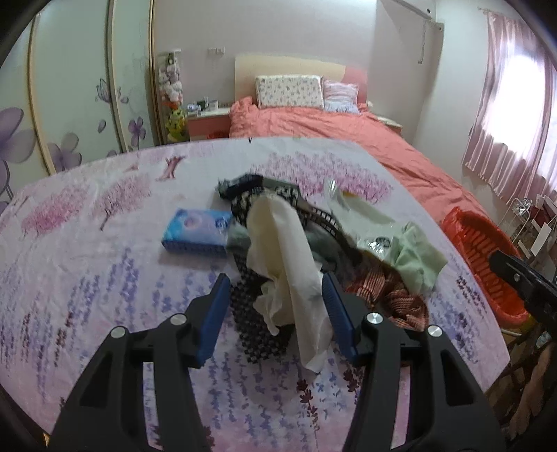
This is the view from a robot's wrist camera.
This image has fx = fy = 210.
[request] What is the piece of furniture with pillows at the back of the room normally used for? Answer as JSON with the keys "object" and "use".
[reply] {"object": "bed", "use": "sleeping"}
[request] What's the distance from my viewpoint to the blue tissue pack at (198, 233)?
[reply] Roughly 8.0 in.
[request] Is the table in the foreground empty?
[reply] No, it has a pile on it.
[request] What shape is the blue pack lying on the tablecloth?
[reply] The blue pack is roughly rectangular.
